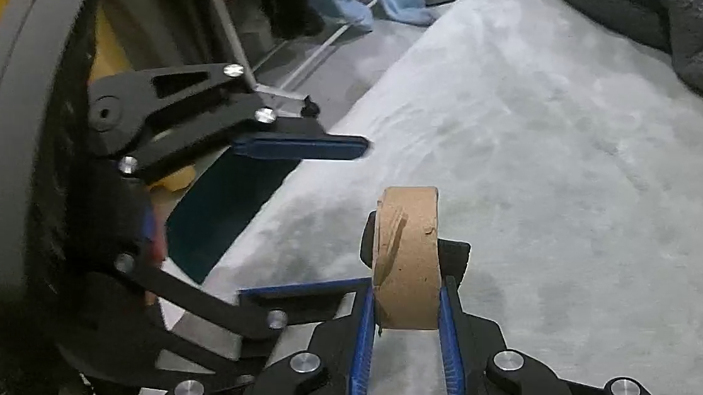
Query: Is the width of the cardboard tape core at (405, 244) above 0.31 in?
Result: yes
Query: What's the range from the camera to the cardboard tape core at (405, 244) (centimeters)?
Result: 11.3 cm
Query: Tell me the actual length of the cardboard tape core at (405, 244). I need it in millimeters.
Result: 45 mm
